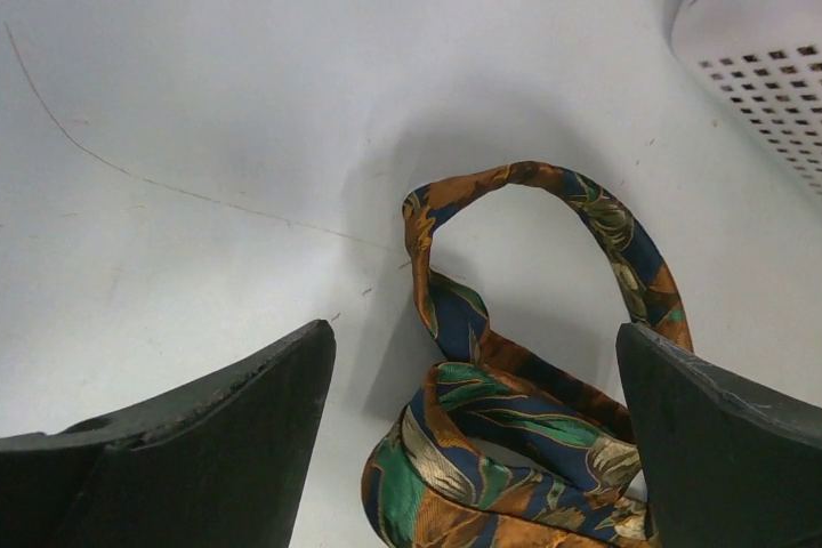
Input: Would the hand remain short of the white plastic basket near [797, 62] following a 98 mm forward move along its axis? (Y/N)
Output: Y
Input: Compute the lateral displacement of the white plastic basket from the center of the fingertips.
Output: right: 144 mm
